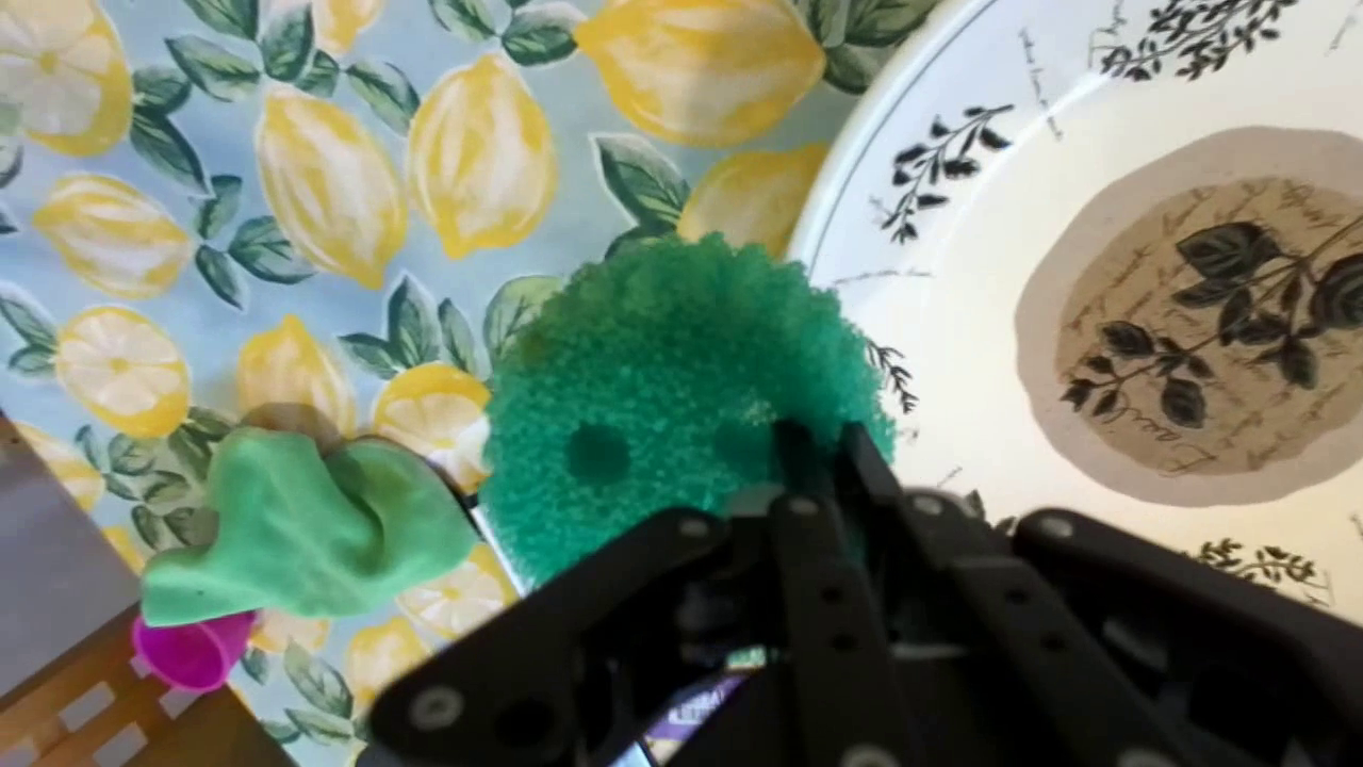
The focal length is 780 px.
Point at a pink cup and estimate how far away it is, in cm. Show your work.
Pixel: (192, 650)
Endpoints: (136, 655), (242, 653)
Apparent span = √((242 − 136)² + (655 − 653)²) = 106 px
Real span ≈ 6.5 cm
Depth = focal length × real span / apparent span = 780 × 6.5 / 106 = 47.8 cm
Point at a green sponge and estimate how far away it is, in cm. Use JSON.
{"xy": [682, 352], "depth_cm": 16.8}
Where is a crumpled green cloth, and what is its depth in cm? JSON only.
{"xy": [310, 522], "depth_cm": 39.5}
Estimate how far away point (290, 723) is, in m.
0.504
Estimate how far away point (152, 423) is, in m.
0.427
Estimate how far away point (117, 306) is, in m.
0.402
